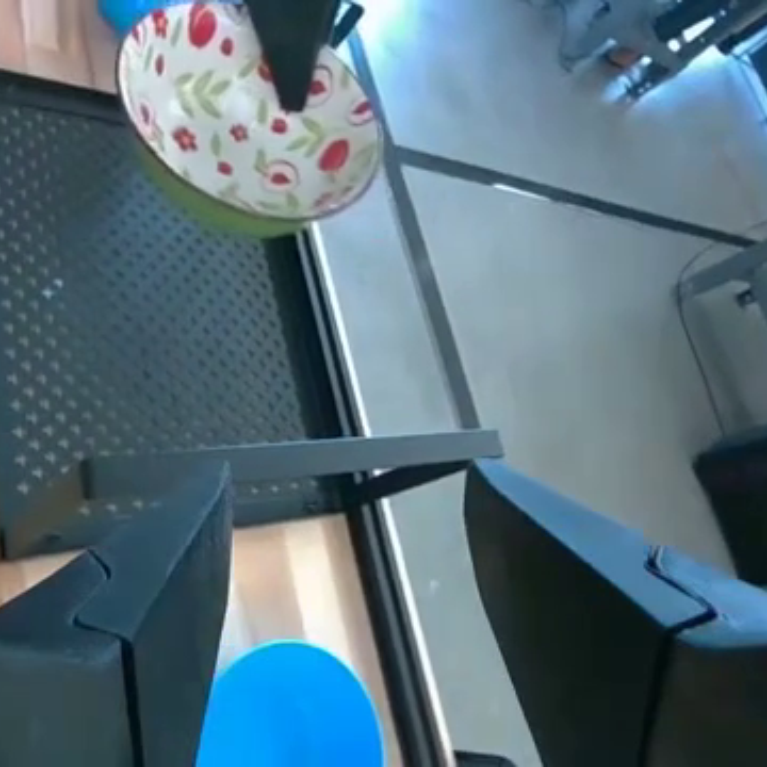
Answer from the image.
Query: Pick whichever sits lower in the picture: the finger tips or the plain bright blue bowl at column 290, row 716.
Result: The plain bright blue bowl at column 290, row 716
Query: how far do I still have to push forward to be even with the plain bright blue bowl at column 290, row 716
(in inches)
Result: Approx. 8.1 in
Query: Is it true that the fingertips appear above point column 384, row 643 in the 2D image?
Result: Yes
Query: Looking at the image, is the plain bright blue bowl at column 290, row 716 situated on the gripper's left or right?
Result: Left
